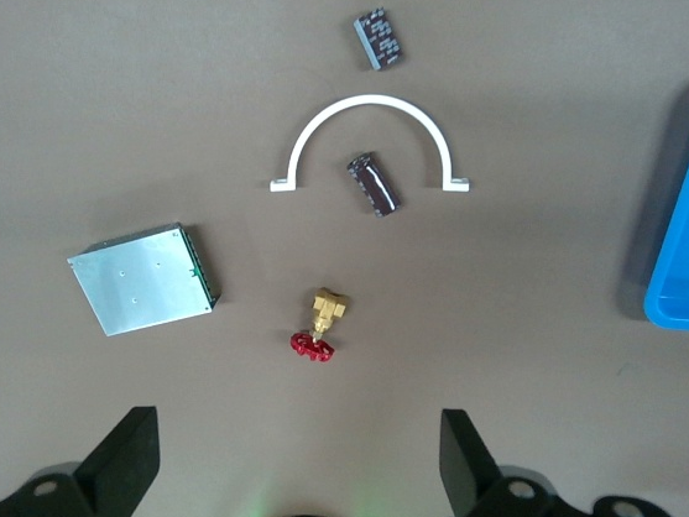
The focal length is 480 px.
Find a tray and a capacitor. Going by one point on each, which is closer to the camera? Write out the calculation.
Tray: at (687, 261), depth: about 51.4 cm
Capacitor: at (380, 38), depth: about 42.5 cm
Compare the depths: 42.5 < 51.4
Closer to the camera: capacitor
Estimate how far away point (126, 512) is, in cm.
12.8
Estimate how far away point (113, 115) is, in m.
0.484
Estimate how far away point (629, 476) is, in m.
0.629
